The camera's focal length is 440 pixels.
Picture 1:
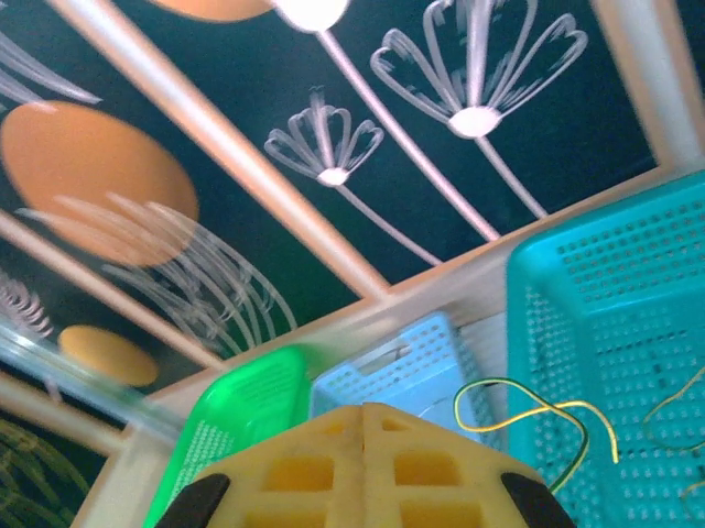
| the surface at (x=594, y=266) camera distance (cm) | 44.1 |
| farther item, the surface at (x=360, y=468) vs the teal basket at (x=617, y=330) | teal basket at (x=617, y=330) |
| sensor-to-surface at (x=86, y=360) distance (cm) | 80.0 |
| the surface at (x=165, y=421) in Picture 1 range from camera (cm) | 89.7 |
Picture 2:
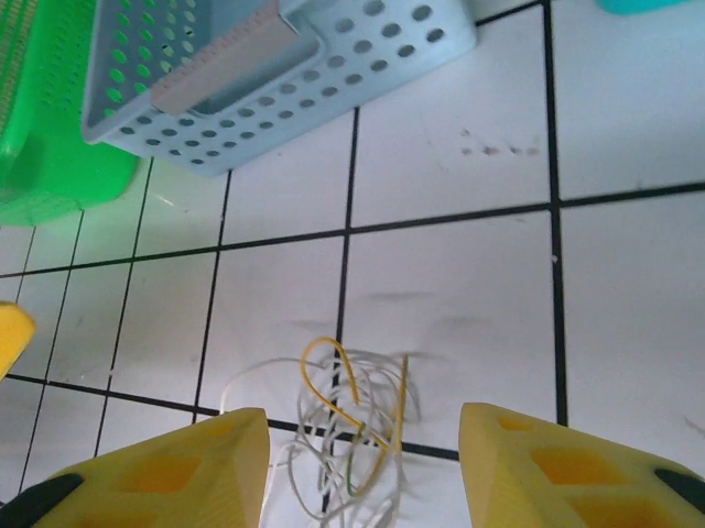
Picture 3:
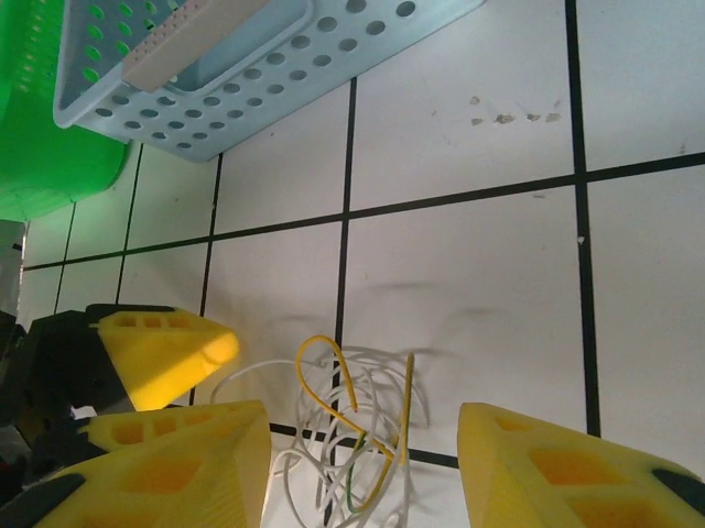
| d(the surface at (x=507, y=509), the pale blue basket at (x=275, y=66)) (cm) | 19.7 |
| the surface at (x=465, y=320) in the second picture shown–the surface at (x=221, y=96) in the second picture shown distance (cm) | 16.3 |
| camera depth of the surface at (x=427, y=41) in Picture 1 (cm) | 35.3 |
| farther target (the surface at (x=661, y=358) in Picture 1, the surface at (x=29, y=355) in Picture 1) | surface at (x=29, y=355) in Picture 1 |
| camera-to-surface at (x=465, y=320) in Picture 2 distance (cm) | 18.2 |
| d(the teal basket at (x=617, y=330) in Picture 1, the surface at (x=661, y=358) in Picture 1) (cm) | 4.9 |
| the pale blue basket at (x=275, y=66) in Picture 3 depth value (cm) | 20.1 |
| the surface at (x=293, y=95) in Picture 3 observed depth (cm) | 22.4 |
